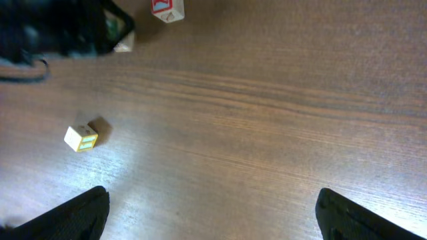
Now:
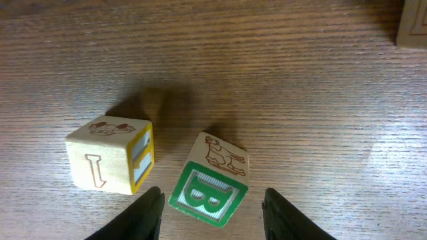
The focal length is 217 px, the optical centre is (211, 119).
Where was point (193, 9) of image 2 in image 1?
[107, 99]
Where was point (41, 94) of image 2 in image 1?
[64, 114]
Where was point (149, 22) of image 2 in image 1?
[97, 100]
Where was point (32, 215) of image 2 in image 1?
[45, 162]
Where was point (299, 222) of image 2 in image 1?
on the gripper
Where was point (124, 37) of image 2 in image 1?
[90, 102]
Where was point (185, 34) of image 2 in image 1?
[105, 105]
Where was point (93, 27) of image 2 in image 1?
[83, 98]
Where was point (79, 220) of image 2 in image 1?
[60, 167]
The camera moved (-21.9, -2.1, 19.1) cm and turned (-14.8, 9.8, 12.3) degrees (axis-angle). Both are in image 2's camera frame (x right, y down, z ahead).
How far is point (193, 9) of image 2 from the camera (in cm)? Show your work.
Match in image 1: (107, 99)
Lens distortion: small
Corrected for the turn = (107, 99) rotated by (14.8, -9.8, -12.3) degrees = (41, 66)
Parallax in x = 41 − 193 = -152 px
Pixels from centre = 41 − 211 = -170 px
Depth = (focal length × move right − pixels from centre × move ahead) / parallax = (217 × (-21.9) − (-170) × 19.1) / (-152) = (-4752.3 − (-3247)) / (-152) = -1505.3 / (-152) = 9.9 cm
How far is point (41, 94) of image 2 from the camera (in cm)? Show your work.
Match in image 1: (64, 114)
Lens distortion: small
Corrected for the turn = (64, 114) rotated by (14.8, -9.8, -12.3) degrees = (-6, 94)
Parallax in x = -6 − 41 = -47 px
Pixels from centre = -6 − 211 = -217 px
Depth = (focal length × move right − pixels from centre × move ahead) / parallax = (217 × (-21.9) − (-217) × 19.1) / (-47) = (-4752.3 − (-4144.7)) / (-47) = -607.6 / (-47) = 12.9 cm
